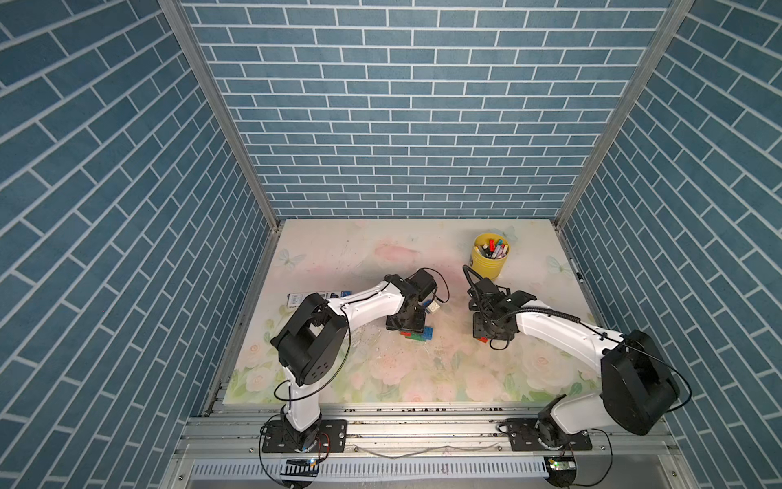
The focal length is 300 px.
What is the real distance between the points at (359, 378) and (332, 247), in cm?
50.6
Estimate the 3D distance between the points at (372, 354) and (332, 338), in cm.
39.7
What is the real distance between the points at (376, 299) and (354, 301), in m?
0.05
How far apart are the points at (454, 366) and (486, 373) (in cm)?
9.0
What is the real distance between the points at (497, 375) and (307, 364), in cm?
58.5
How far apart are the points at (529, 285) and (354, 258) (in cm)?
63.2
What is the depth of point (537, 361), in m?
0.88
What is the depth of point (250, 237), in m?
1.10
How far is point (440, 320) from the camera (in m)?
0.96
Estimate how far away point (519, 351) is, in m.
0.90
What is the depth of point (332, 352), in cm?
49.8
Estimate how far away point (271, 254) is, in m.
1.16
